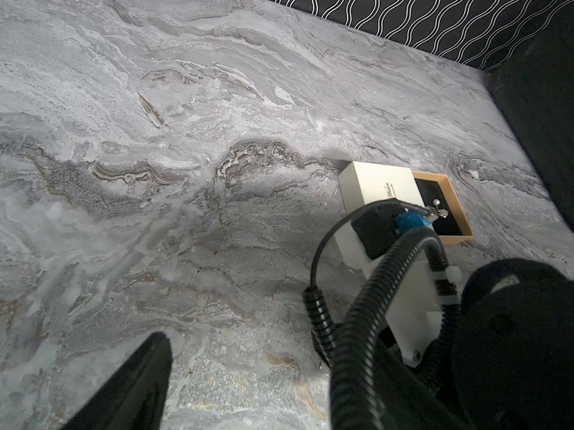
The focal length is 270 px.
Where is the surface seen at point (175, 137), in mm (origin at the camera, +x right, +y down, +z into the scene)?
(-127, -82, 291)

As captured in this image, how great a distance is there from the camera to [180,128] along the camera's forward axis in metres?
0.298

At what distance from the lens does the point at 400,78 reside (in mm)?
541

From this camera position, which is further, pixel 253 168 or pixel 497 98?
pixel 497 98

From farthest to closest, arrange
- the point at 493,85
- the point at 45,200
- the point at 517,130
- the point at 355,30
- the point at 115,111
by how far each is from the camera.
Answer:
the point at 493,85, the point at 517,130, the point at 355,30, the point at 115,111, the point at 45,200

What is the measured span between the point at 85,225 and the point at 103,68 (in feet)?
0.603

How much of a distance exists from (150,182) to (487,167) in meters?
0.566

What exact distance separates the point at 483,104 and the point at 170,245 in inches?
27.98

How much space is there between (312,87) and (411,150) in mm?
187

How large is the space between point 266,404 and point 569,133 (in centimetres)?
66.5

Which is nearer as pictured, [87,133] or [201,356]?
[201,356]

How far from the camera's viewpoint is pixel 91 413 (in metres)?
0.061

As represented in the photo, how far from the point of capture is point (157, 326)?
220 mm

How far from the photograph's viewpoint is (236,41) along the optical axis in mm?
395

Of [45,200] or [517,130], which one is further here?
[517,130]

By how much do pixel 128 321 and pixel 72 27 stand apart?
33.0cm

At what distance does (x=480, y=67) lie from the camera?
0.747m

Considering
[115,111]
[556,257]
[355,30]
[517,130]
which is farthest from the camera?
[517,130]

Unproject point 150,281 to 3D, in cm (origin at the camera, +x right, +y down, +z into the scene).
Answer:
(-11.9, 5.3, 23.0)

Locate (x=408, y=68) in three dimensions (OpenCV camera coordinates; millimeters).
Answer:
(249, -287, 571)

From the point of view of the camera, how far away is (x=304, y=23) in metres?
0.490

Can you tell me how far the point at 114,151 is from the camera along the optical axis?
258 mm

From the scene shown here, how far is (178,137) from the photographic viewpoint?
0.293 meters
